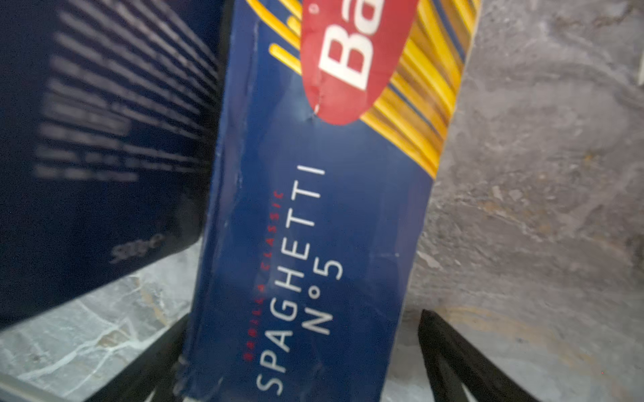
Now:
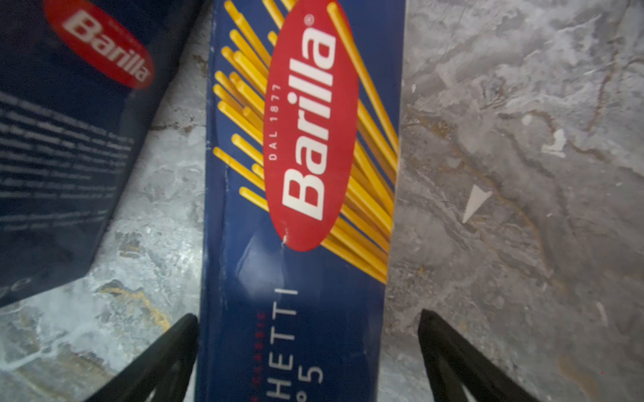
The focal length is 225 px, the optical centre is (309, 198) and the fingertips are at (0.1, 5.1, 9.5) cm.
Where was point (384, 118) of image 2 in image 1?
out of view
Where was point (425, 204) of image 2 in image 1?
[583, 73]
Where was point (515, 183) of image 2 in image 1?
out of view
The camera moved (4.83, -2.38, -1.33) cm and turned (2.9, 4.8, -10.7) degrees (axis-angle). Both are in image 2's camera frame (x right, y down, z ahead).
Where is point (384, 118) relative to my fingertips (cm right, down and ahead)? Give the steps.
Same point in image 1: out of view, so can't triangulate
Estimated depth ≈ 7.7 cm
Right of the camera ≈ 2.6 cm
Down from the camera ≈ -2.5 cm
From the fingertips = (right, down, depth) − fingertips = (2.6, -2.5, 7.7) − (0.1, 5.1, 9.5) = (2.5, -7.6, -1.8) cm
Between the fingers? no
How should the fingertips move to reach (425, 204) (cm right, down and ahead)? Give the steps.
Same point in image 1: (583, 73)
Lens distortion: small
With the camera's turn undone = (583, 73) rotated by (-2.9, -4.8, 10.7) degrees = (551, 143)
Parallax in x = 551 − 425 = 126 px
Pixels from centre = 551 − 309 = 242 px
Depth = (focal length × move right − pixels from centre × move ahead) / parallax = (225 × 4.83 − 242 × (-1.33)) / 126 = (1086.75 − (-321.86)) / 126 = 1408.61 / 126 = 11.2 cm
Right of the camera = (x − centre x) × depth / focal length = (425 − 309) × 11.2 / 225 = 5.8 cm
Down from the camera = (y − centre y) × depth / focal length = (204 − 198) × 11.2 / 225 = 0.3 cm
From the fingertips = (right, down, depth) − fingertips = (5.8, 0.3, 11.2) − (0.1, 5.1, 9.5) = (5.7, -4.8, 1.7) cm
Between the fingers? no
